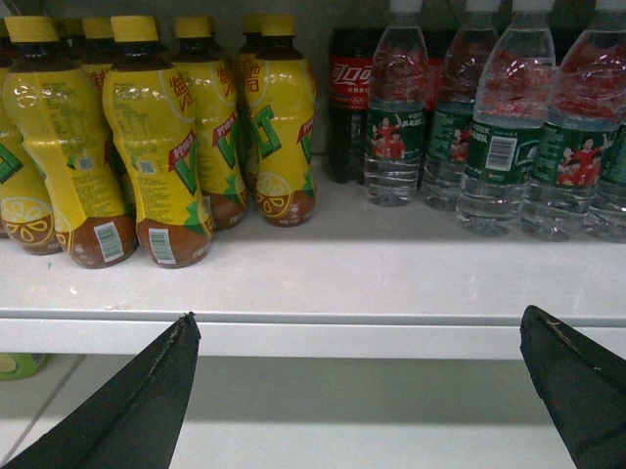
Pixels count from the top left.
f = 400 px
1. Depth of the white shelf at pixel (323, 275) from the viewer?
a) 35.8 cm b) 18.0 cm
a)
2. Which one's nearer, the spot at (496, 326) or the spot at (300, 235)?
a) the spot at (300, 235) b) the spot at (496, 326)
b)
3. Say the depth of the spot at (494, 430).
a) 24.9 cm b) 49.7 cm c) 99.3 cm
b)
